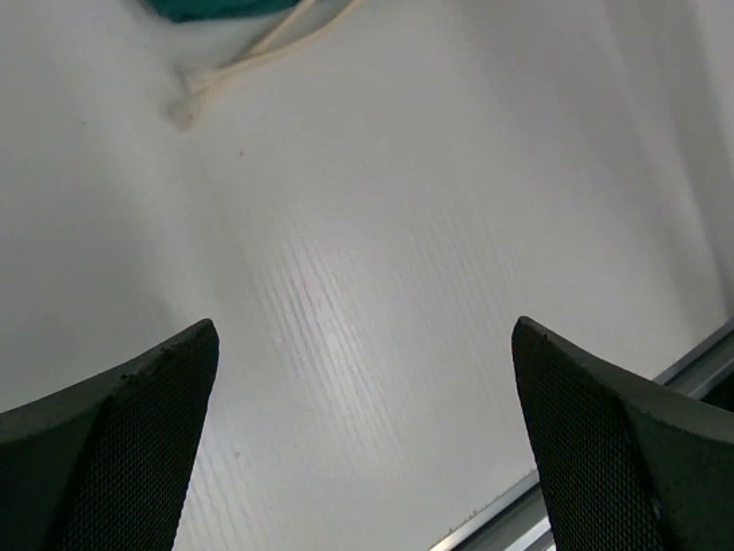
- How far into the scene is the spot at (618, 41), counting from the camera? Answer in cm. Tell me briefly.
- The camera sees the spot at (618, 41) at a depth of 39.7 centimeters.
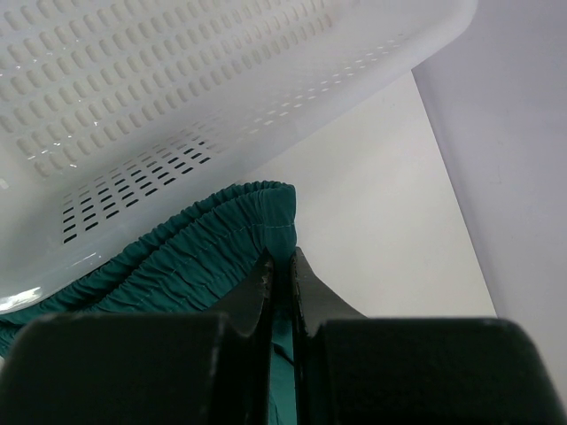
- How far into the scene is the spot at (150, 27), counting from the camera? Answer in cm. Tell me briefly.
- The camera sees the spot at (150, 27) at a depth of 24.5 centimeters.
